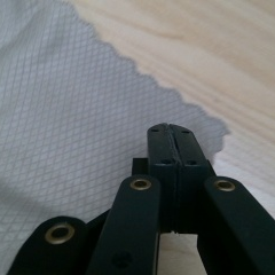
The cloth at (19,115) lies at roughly 12 centimetres from the camera.
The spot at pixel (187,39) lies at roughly 14 centimetres from the camera.
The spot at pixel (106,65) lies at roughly 13 centimetres from the camera.
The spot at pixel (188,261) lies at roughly 10 centimetres from the camera.
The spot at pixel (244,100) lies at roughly 13 centimetres from the camera.
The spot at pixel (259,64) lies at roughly 14 centimetres from the camera.
